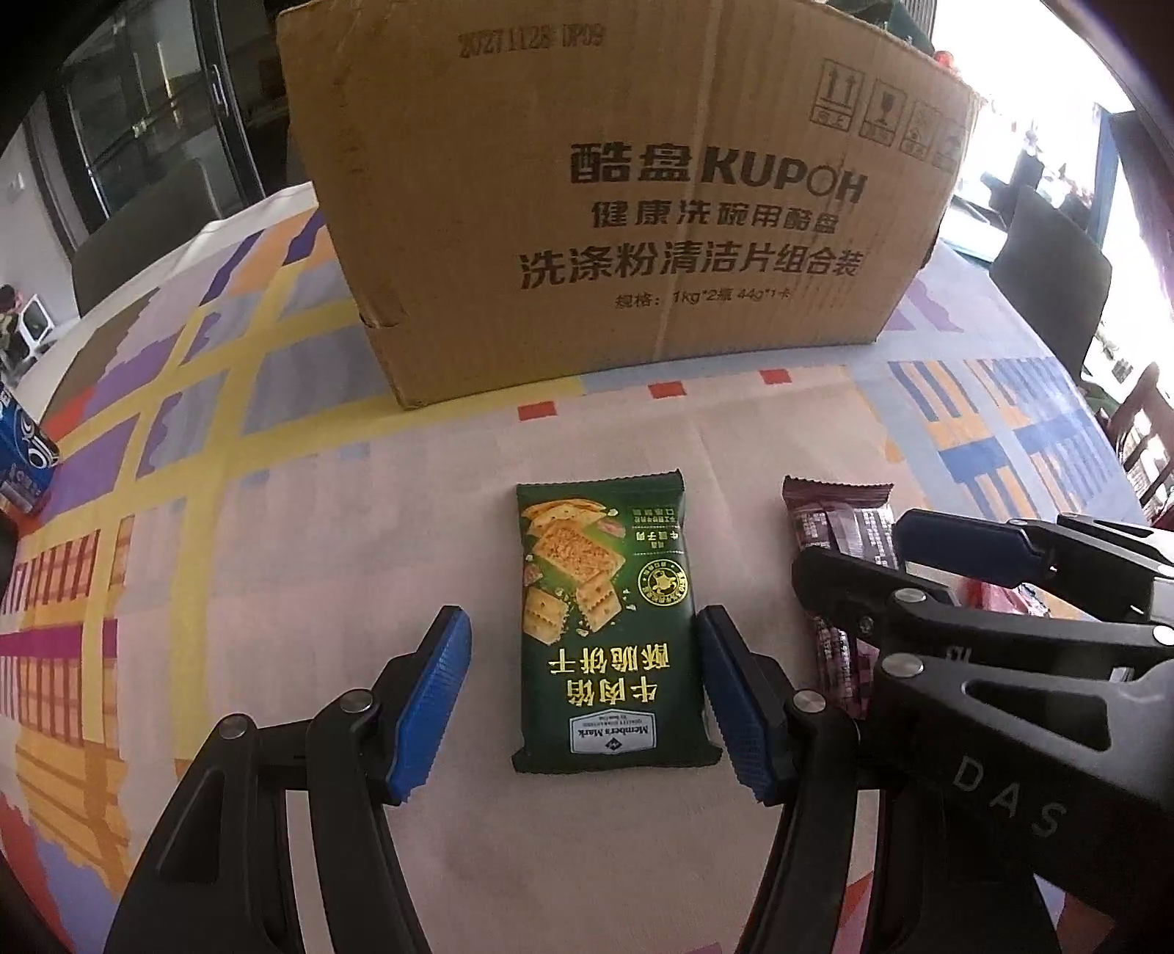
What are the coordinates, in cm, of the dark green cracker packet in a camera-centered frame with axes x right, y up, z forward?
0.7, -3.8, 11.0
